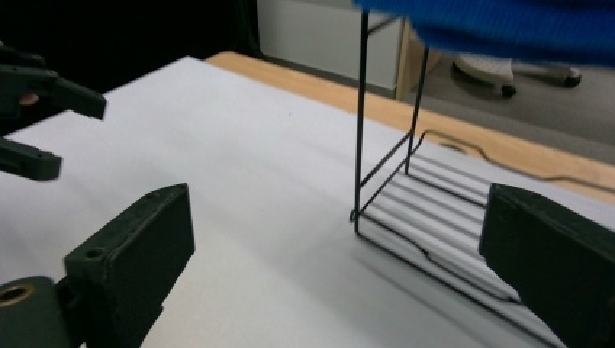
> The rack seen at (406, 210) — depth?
0.330 m
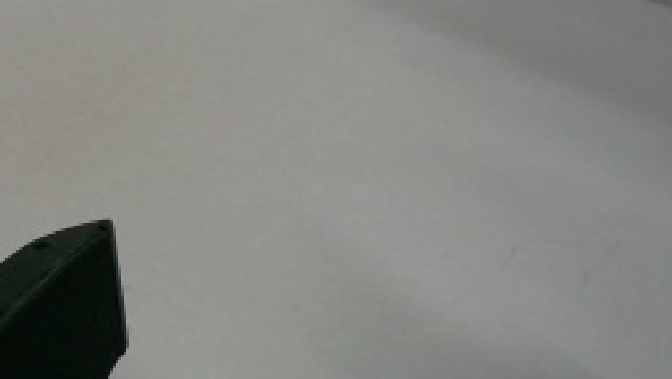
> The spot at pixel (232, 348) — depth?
0.151 m
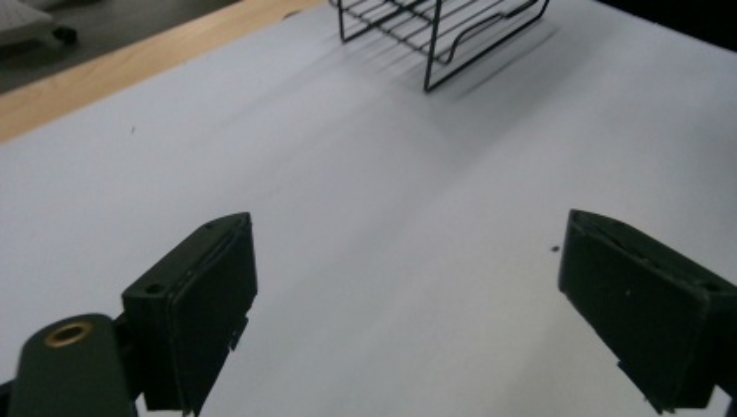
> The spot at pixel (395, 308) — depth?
0.214 m
